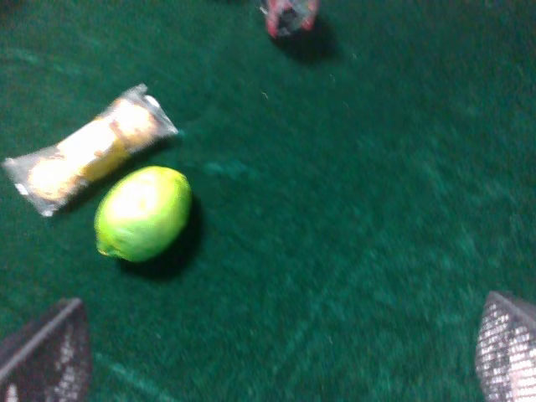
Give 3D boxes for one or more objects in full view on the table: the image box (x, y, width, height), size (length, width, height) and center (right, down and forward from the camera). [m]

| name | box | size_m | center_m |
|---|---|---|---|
| green lime | [95, 166, 97, 96] | [0.081, 0.066, 0.060] | [-0.102, 0.012, 0.425] |
| wrapped snack bar | [3, 84, 175, 133] | [0.139, 0.057, 0.038] | [-0.155, -0.049, 0.446] |

